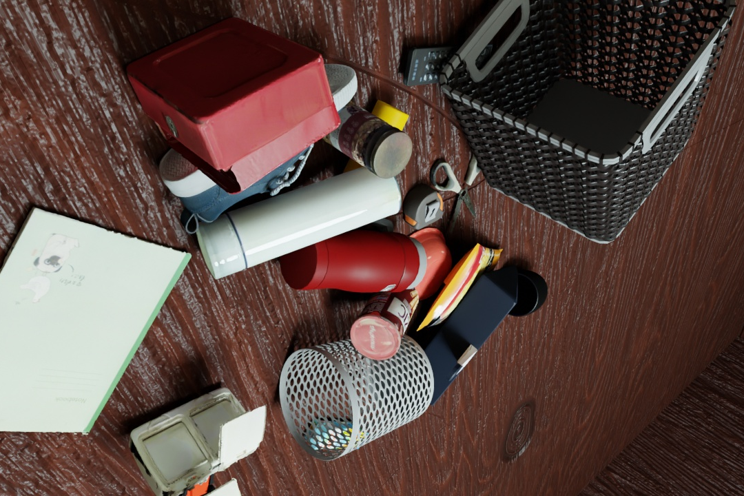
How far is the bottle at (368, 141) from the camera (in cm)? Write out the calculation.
Edge pixels: (339, 111), (411, 156)
True size across the view ≈ 9.6 cm
Size in the image = √((411 − 339)² + (156 − 111)²) = 85 px
Focal length ≈ 630 px
Depth = focal length × true size ÷ size in the image = 630 × 9.6 ÷ 85 = 71.2 cm
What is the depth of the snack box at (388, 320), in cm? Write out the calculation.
Edge pixels: (408, 289), (377, 360)
True size across the view ≈ 11.1 cm
Size in the image = √((408 − 377)² + (360 − 289)²) = 77 px
Depth = focal length × true size ÷ size in the image = 630 × 11.1 ÷ 77 = 90.8 cm
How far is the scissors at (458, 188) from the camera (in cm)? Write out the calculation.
Edge pixels: (447, 162), (447, 233)
True size across the view ≈ 10.9 cm
Size in the image = 233 − 162 = 71 px
Depth = focal length × true size ÷ size in the image = 630 × 10.9 ÷ 71 = 96.7 cm
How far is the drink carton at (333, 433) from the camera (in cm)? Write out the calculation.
Edge pixels: (306, 437), (367, 434)
True size across the view ≈ 10.4 cm
Size in the image = √((367 − 306)² + (437 − 434)²) = 61 px
Depth = focal length × true size ÷ size in the image = 630 × 10.4 ÷ 61 = 107.4 cm
